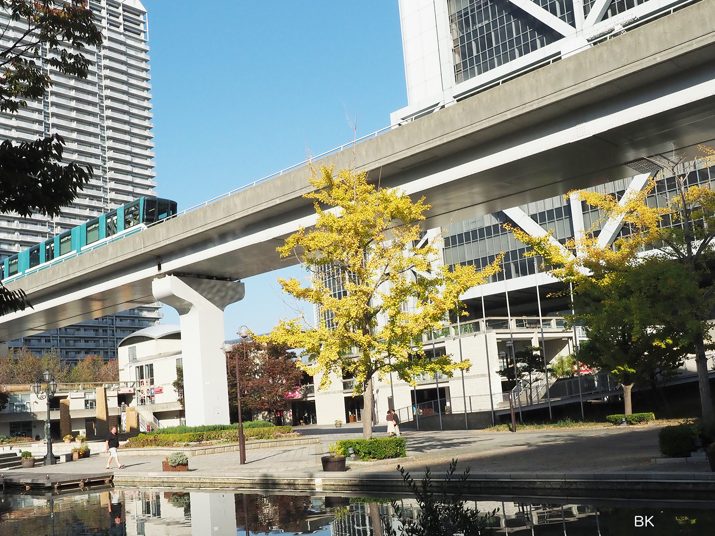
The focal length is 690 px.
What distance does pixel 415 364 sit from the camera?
2107 centimetres

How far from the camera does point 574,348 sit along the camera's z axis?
38.6 m

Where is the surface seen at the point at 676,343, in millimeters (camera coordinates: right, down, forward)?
(10831, 2563, 23241)

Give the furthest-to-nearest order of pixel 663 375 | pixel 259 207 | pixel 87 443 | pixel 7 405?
pixel 7 405 > pixel 87 443 > pixel 663 375 > pixel 259 207

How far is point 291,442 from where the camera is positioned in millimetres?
32767

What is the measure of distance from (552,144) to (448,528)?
14683 mm

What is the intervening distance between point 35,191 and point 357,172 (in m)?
14.2

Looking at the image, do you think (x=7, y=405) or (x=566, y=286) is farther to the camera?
(x=7, y=405)

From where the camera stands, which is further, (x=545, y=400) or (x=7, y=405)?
(x=7, y=405)

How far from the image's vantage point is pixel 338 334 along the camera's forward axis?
20708 mm

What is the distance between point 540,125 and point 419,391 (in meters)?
42.2

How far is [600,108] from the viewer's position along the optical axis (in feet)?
58.9

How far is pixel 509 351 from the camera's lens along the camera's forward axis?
40980 millimetres

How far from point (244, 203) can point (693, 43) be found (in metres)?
16.3

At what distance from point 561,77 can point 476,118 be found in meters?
2.62

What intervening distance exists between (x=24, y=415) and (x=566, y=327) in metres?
52.2

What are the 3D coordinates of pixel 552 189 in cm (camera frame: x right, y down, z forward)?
(647, -258, 2267)

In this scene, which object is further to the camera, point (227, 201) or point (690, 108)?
point (227, 201)

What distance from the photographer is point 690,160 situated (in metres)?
21.3

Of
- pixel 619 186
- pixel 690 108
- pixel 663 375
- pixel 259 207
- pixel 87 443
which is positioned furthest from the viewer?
pixel 619 186

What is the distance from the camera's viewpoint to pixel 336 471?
1795 centimetres

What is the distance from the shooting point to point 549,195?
2342cm

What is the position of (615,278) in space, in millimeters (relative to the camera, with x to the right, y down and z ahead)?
(8851, 368, 23447)
